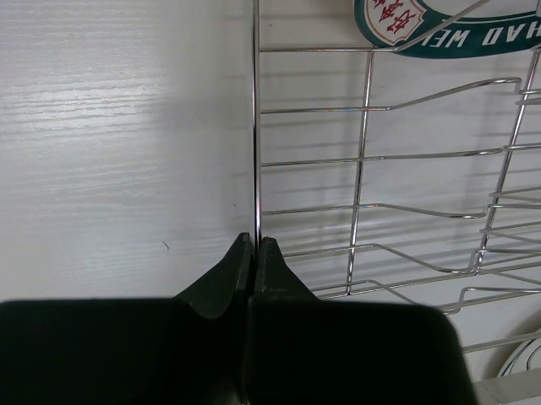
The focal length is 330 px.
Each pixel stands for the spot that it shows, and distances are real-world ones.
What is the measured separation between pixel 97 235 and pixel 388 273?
0.22 meters

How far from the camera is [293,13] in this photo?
7.19 inches

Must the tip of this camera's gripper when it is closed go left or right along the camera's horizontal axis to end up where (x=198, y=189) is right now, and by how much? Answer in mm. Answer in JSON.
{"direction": "left", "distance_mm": 40}

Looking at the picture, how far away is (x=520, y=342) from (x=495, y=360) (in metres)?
0.03

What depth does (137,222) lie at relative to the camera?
21.0 cm

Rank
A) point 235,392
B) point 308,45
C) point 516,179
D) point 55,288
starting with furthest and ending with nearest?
point 516,179 → point 55,288 → point 308,45 → point 235,392

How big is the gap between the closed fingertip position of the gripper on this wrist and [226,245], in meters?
0.09

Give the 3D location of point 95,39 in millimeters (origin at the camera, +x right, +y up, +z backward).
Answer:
(-89, 85, -167)

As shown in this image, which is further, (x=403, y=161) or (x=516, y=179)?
(x=516, y=179)

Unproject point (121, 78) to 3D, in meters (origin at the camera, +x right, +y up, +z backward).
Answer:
(-0.080, 0.068, -0.176)

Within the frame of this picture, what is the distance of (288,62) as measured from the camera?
0.19 m

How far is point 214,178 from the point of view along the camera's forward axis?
210mm

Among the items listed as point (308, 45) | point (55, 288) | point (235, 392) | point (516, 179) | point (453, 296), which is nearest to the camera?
point (235, 392)

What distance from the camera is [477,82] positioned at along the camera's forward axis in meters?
0.22

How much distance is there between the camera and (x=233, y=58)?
185 millimetres

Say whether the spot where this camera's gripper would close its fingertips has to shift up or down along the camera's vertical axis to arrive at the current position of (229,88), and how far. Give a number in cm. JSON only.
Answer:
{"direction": "up", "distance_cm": 8.4}

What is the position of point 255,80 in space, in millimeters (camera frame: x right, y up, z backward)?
(-9, 73, -192)

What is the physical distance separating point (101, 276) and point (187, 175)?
0.09 m

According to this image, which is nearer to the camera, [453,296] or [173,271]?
[173,271]

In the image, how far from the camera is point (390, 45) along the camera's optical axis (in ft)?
0.58

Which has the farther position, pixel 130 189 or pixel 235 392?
pixel 130 189

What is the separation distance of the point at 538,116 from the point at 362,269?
0.576ft

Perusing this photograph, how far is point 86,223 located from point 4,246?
0.05m

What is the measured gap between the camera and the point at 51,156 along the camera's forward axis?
7.23 inches

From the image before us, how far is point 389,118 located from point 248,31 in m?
0.11

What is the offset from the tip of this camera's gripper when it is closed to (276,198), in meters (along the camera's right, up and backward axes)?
(0.010, 0.021, -0.076)

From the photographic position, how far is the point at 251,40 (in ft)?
0.60
